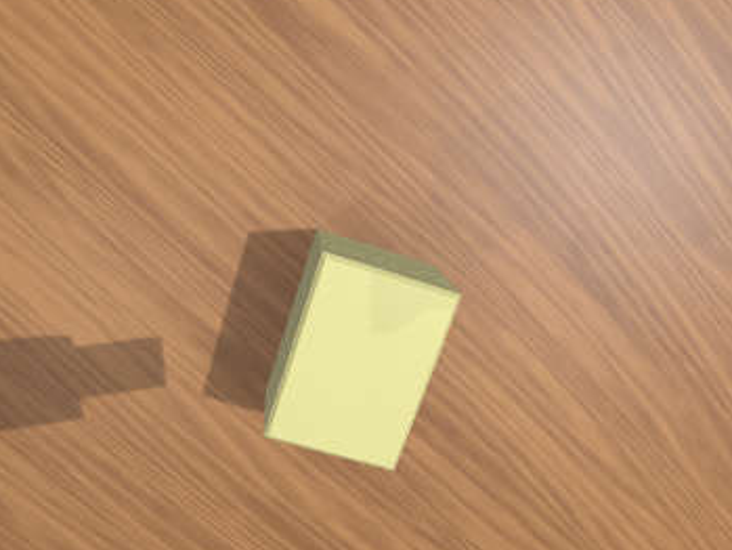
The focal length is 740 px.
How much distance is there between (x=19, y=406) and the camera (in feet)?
0.84

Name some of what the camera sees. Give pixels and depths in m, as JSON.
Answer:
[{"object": "block", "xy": [357, 351], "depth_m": 0.219}]

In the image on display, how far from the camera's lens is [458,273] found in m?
0.26

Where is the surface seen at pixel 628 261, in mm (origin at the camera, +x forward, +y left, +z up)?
(266, -99, 6)

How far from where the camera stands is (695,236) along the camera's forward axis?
267mm

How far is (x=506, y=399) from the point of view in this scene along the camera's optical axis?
0.27 meters

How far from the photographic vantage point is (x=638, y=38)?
248 millimetres

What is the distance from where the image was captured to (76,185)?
24.0 cm

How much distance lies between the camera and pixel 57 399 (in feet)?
0.84

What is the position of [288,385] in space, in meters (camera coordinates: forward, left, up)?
(0.219, 0.023, -0.033)

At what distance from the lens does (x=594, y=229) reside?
10.32 inches
